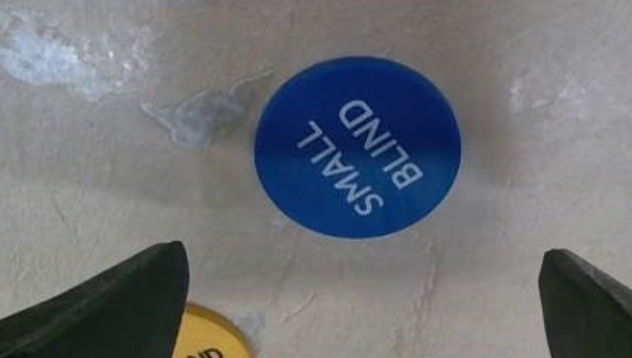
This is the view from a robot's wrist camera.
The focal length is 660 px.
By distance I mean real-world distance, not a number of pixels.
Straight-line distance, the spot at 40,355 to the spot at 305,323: 10.7 cm.
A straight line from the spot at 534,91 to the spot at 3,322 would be 11.4 cm long.
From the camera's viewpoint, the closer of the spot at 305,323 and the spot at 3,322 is the spot at 3,322.
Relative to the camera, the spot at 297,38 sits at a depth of 14.3 cm.
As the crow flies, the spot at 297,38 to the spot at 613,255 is 10.6 cm.
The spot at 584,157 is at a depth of 15.7 cm.
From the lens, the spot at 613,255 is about 17.5 cm away.
